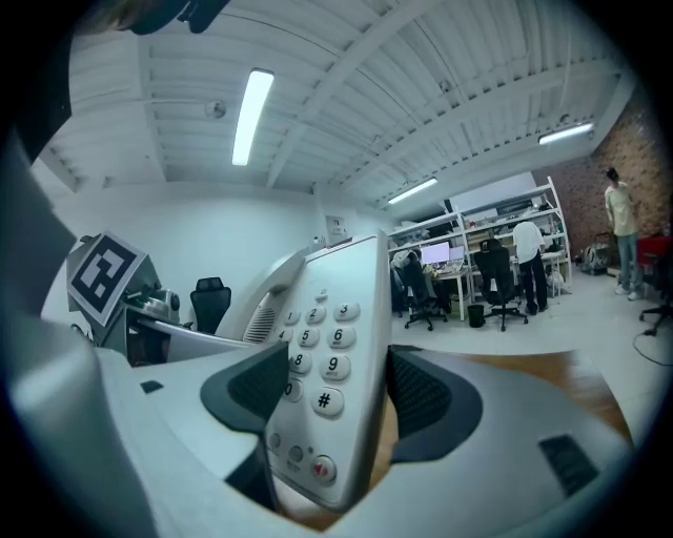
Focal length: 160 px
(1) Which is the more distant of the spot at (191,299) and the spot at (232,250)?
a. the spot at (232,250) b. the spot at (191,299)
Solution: a
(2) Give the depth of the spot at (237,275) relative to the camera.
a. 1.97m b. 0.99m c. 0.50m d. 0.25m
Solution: a
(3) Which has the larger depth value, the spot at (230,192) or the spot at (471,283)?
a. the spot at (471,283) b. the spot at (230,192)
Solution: a
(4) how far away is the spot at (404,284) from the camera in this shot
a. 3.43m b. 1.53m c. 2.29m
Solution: c
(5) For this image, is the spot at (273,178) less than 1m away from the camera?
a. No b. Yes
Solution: a
